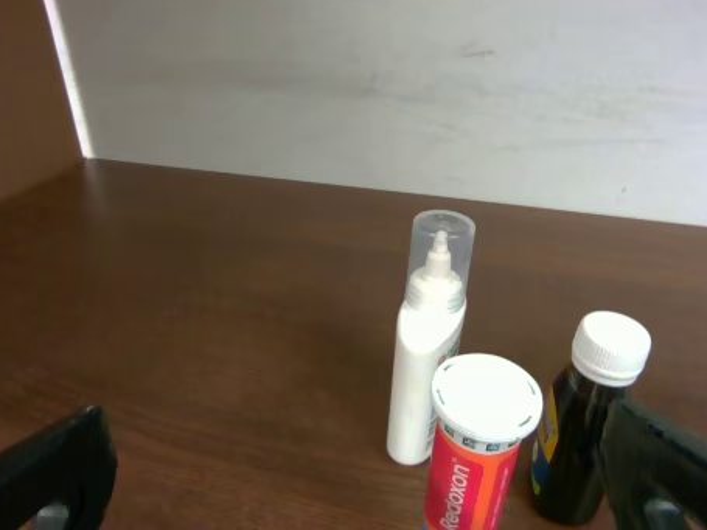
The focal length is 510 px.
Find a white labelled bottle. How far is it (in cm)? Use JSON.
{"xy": [431, 313], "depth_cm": 24.1}
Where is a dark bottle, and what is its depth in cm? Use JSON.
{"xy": [611, 348], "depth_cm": 21.3}
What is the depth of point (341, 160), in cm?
63.5
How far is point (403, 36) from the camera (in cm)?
54.7
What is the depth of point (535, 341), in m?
0.387
